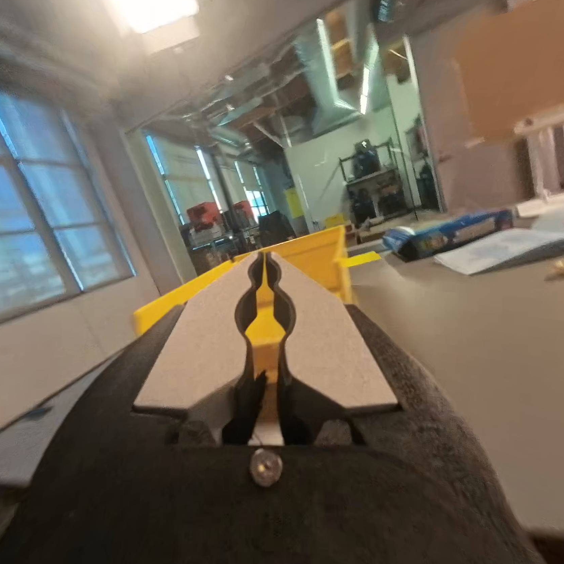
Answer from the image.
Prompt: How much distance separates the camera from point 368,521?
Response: Approximately 0.04 m.

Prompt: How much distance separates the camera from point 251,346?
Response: Approximately 0.08 m.

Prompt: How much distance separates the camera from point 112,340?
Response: Approximately 2.82 m.

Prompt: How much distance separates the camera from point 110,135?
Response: Approximately 3.10 m.

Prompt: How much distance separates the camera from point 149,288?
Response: Approximately 3.47 m.

